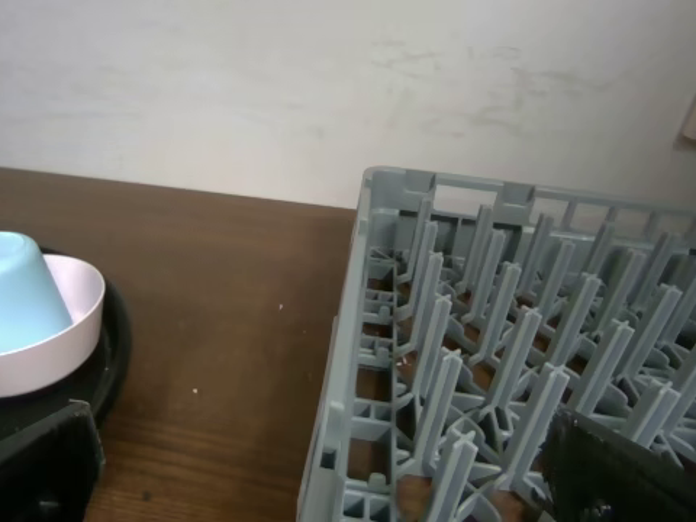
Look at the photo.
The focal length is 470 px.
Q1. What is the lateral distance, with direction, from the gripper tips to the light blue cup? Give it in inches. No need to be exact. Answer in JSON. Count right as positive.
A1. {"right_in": -8}

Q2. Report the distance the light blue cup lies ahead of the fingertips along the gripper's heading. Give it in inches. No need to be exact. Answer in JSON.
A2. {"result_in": 7}

